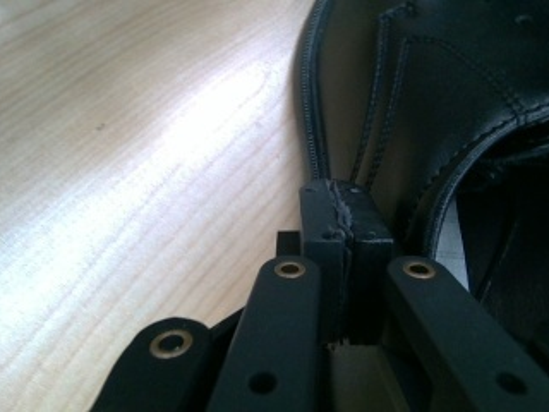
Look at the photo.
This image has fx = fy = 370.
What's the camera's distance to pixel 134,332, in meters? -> 0.140 meters
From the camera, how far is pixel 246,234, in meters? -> 0.157 meters
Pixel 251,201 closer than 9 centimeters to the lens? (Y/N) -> N
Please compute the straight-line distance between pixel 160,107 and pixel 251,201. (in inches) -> 2.2 inches
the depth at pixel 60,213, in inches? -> 5.6 inches
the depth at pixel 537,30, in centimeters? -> 9.2 centimeters
